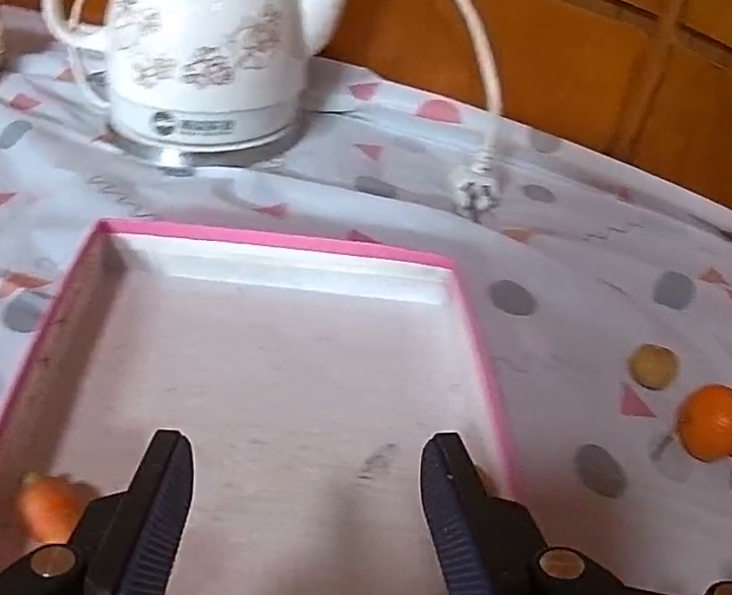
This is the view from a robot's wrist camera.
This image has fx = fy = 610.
[INFO] nearer of the spot at pixel x=246, y=167 and the spot at pixel x=486, y=282: spot at pixel x=486, y=282
[INFO] the spot at pixel x=32, y=378 to the spot at pixel x=690, y=215 straight line (cm): 52
[INFO] the spot at pixel x=32, y=378 camera depth (cm): 21
[INFO] the spot at pixel x=363, y=416 distance from lens (cm): 26
[INFO] depth to the spot at pixel x=209, y=318 (cm): 29
